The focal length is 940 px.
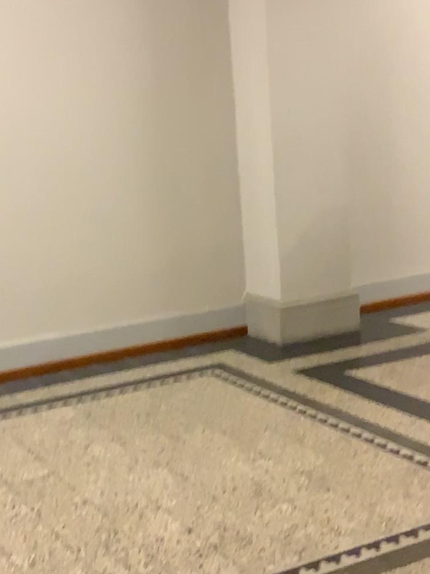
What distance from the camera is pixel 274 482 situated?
3663 mm

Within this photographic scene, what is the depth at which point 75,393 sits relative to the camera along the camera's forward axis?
4.94m

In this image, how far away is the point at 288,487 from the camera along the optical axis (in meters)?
3.62

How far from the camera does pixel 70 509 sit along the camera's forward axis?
3.49 meters

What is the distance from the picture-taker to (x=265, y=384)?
491 cm
